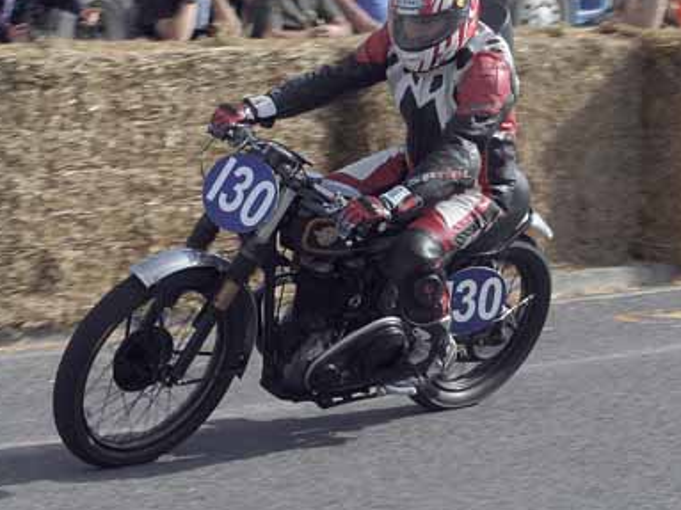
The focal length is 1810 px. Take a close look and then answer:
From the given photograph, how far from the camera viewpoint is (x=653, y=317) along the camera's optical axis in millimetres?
9209

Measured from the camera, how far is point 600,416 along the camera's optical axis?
6916 millimetres

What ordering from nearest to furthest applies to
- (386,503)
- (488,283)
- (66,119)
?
1. (386,503)
2. (488,283)
3. (66,119)

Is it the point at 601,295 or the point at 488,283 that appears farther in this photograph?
the point at 601,295

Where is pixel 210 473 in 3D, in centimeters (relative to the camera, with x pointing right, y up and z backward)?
(-43, -73, -605)

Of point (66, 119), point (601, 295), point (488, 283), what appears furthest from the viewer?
point (601, 295)

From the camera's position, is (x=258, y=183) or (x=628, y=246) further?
(x=628, y=246)

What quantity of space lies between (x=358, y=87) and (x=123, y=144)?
2110 millimetres

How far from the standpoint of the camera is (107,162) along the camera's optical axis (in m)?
8.48

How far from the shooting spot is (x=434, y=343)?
639cm

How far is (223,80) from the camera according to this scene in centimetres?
874

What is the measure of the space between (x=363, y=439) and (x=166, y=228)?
8.17 ft

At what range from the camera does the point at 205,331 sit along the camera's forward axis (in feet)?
19.6

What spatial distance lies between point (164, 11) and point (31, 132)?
2.55 meters

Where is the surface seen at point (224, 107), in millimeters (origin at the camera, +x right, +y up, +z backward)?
(-400, 510, -6244)

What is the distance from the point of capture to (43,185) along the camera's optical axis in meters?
8.33

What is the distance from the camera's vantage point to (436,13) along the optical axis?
628 centimetres

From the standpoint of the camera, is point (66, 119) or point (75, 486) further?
point (66, 119)

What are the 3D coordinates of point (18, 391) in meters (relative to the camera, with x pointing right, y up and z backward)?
(-1.33, -0.57, -7.45)

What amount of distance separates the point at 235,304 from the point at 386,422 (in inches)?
43.7

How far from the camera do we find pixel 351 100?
9.32 metres

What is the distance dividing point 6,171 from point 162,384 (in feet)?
8.44

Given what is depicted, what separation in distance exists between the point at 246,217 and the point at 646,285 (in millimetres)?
4847
